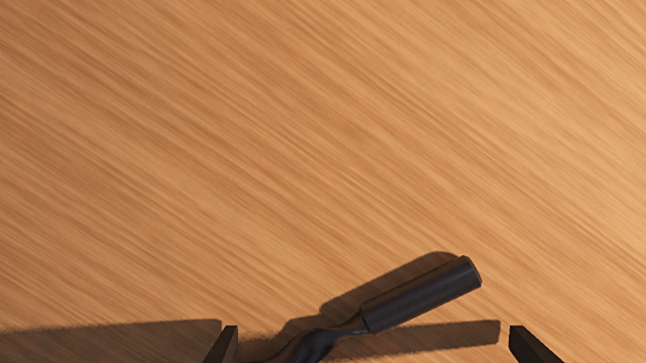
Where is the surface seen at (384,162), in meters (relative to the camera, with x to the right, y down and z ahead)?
(0.019, -0.006, 0.130)

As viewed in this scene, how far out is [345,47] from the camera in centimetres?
12.4

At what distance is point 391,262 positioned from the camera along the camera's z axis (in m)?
0.136

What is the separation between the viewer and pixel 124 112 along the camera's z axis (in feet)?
0.419

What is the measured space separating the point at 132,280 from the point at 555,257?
0.134m

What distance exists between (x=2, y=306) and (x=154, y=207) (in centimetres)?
6.1

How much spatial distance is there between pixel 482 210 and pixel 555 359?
0.044m

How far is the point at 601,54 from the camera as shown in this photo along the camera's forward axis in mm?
124

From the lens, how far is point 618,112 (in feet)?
0.416

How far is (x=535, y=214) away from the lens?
0.133m

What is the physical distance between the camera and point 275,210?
0.133 metres

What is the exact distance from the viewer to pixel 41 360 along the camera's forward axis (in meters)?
0.144

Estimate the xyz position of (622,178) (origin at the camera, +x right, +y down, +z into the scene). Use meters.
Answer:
(0.091, -0.001, 0.131)

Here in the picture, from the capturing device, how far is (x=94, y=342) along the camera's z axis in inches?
5.61

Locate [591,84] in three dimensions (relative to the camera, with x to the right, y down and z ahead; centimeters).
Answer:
(7.8, -2.8, 12.5)
